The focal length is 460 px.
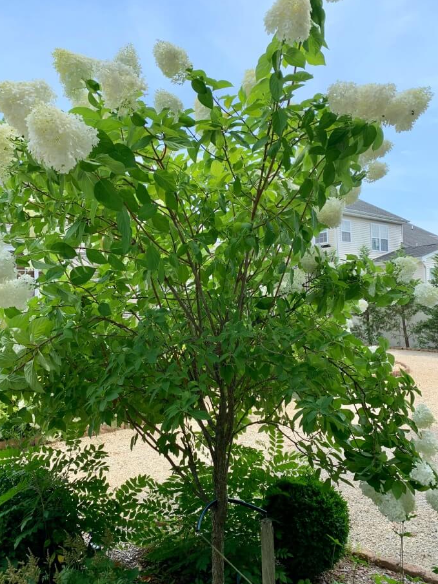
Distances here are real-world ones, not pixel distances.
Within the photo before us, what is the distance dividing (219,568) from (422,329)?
1594 centimetres

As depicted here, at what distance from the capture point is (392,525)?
3736 millimetres

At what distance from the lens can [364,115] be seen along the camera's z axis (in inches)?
46.0

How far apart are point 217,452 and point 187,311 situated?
642 millimetres

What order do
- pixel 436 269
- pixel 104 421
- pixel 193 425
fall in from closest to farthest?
pixel 104 421 < pixel 193 425 < pixel 436 269

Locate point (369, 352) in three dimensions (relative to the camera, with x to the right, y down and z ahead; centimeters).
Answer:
(60, 24, 183)

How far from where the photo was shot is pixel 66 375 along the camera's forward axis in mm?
1718

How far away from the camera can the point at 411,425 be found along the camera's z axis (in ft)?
5.74

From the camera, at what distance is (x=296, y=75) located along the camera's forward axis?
1191 millimetres

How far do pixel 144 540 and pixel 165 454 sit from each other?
31.3 inches

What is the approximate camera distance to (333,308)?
5.53 ft

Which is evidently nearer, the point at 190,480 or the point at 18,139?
the point at 18,139

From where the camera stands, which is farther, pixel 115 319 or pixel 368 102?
pixel 115 319

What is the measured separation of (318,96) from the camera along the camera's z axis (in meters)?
1.40

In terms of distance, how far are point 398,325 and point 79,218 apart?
17.1m

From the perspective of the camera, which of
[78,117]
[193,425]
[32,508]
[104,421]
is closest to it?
[78,117]

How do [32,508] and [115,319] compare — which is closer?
[115,319]

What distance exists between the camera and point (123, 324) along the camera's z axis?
74.4 inches

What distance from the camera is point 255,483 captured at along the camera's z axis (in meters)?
2.53

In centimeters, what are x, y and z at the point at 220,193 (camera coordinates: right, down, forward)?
(0, -34, 158)

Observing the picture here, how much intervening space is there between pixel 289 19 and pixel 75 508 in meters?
2.44

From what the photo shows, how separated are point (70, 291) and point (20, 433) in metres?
1.60

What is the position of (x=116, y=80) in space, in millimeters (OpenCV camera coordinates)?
(-262, -540, 1169)
